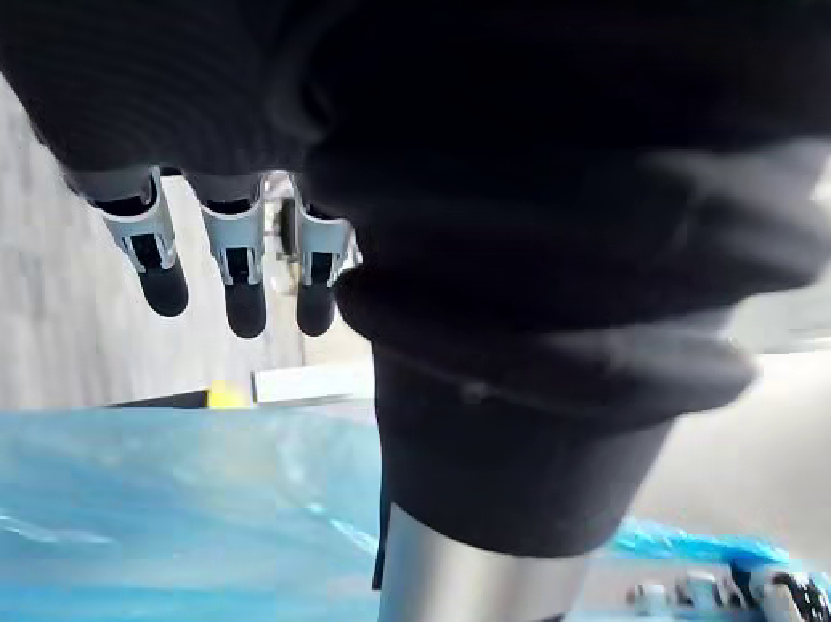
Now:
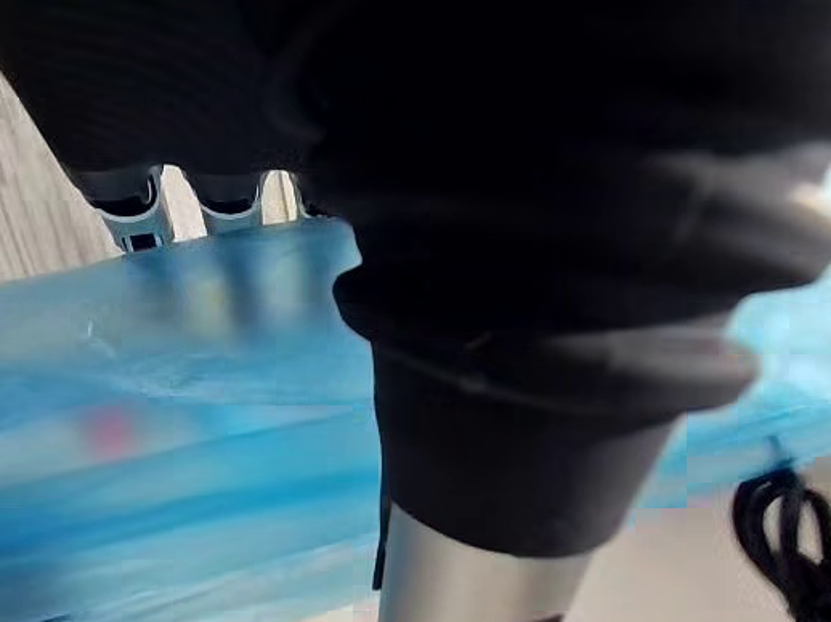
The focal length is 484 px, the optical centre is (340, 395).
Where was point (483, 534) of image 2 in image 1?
on the gripper
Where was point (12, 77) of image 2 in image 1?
on the gripper
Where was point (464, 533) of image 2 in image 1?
on the gripper
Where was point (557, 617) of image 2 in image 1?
on the gripper
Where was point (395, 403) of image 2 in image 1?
on the gripper
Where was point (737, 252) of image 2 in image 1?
on the gripper
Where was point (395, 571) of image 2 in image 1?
on the gripper
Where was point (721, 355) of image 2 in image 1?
on the gripper
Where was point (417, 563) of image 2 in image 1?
on the gripper
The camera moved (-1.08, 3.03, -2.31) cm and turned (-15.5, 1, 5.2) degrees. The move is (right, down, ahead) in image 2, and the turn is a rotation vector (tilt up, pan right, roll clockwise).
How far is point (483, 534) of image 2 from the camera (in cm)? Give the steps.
Same point in image 1: it moves with the camera, so can't triangulate
Estimated depth ≈ 6.3 cm
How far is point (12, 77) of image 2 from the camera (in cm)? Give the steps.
Same point in image 1: it moves with the camera, so can't triangulate
Estimated depth ≈ 7.0 cm
